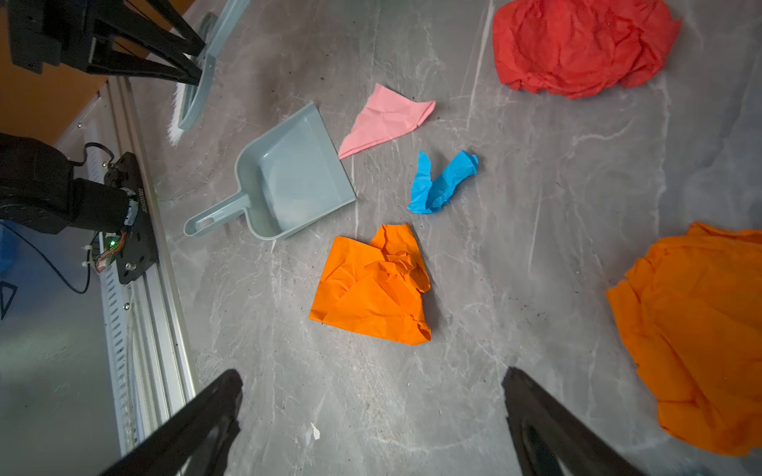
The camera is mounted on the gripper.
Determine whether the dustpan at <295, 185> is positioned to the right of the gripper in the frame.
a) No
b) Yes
a
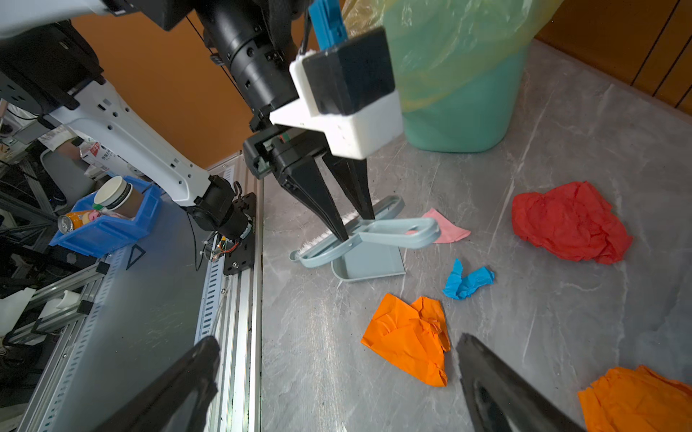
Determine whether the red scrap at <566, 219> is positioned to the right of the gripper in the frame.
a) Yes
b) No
a
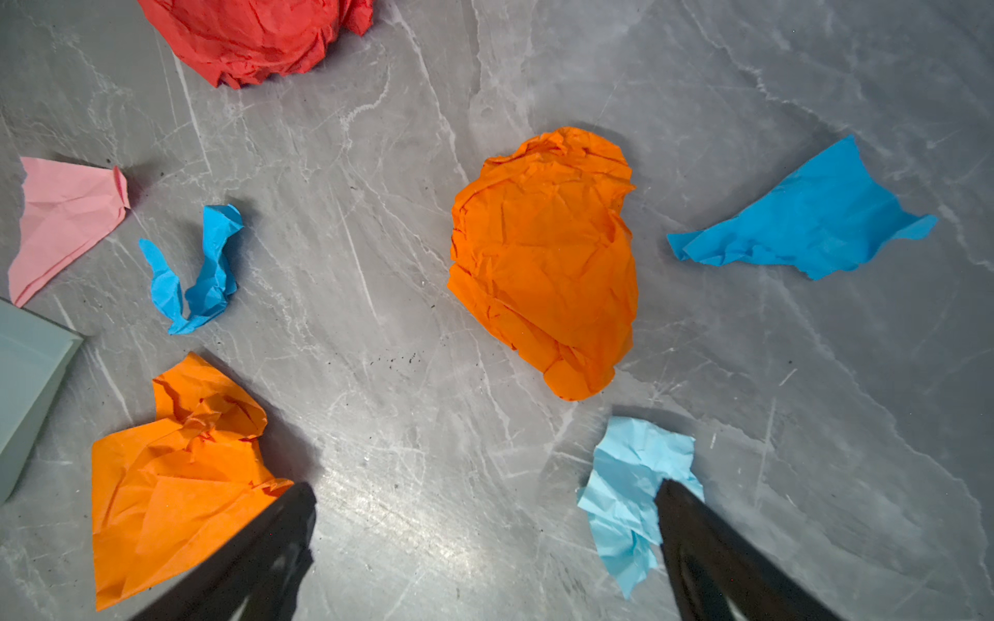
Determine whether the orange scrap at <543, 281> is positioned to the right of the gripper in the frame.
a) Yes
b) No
a
